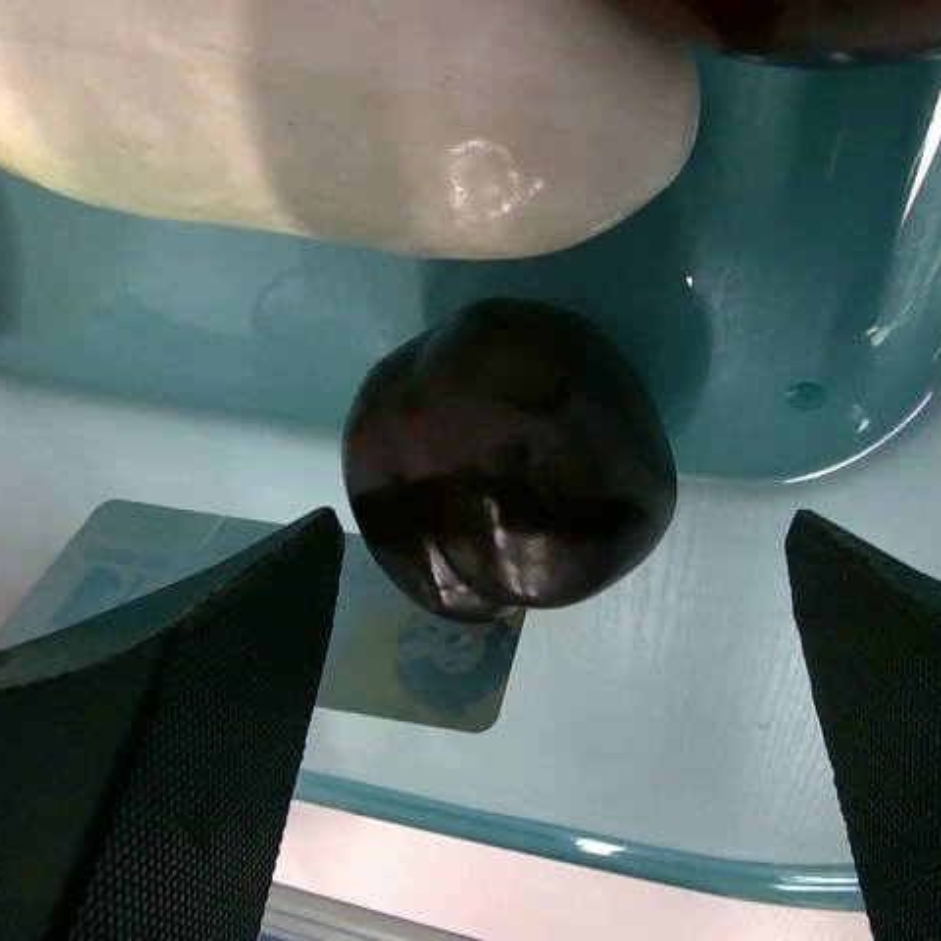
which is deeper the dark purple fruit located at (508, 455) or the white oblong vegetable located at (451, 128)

dark purple fruit

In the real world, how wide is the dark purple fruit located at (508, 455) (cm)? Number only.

6

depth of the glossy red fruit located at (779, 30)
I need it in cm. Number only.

9

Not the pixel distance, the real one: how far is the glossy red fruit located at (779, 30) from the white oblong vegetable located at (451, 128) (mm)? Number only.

49

